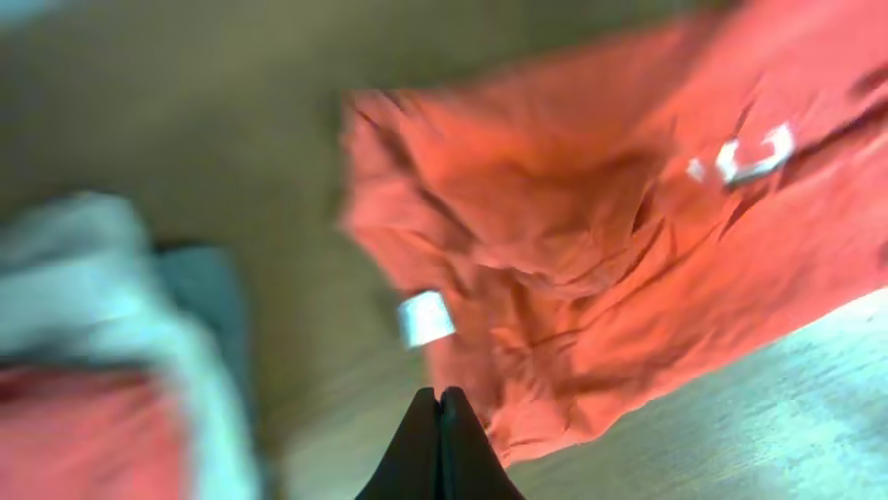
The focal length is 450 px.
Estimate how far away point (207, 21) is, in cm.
32.9
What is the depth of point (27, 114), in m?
0.340
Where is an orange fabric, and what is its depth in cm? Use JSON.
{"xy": [620, 270], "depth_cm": 28.6}
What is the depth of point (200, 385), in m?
0.296
